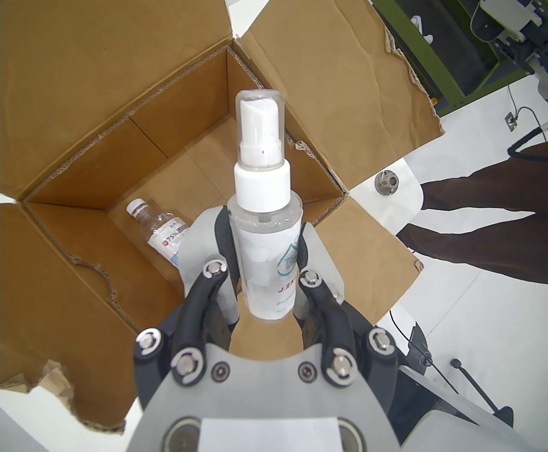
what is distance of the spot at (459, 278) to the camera The camera is 126.2 cm from the spot at (459, 278).
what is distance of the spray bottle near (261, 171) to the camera The camera is 8.9 cm from the spray bottle near (261, 171).
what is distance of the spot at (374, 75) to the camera The camera is 20.2 cm from the spot at (374, 75).
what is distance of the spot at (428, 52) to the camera The camera is 63.4 cm from the spot at (428, 52).
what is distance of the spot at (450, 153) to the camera The camera is 123.6 cm from the spot at (450, 153).
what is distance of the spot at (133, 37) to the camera The camera is 17.2 cm from the spot at (133, 37).
